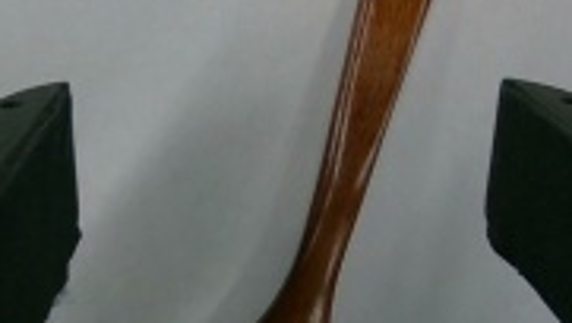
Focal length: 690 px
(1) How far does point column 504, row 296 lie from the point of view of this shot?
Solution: That's 0.151 m.
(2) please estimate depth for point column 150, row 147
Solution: Roughly 0.142 m from the viewpoint.
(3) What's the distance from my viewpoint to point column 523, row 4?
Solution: Looks like 0.147 m.
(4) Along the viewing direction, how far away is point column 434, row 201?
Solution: Estimated at 0.148 m.
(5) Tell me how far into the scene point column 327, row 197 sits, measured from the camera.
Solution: 0.145 m.
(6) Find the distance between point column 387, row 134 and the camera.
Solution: 0.146 m or so.
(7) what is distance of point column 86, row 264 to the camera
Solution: Maybe 0.142 m.
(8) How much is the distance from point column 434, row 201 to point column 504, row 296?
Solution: My estimate is 0.024 m.
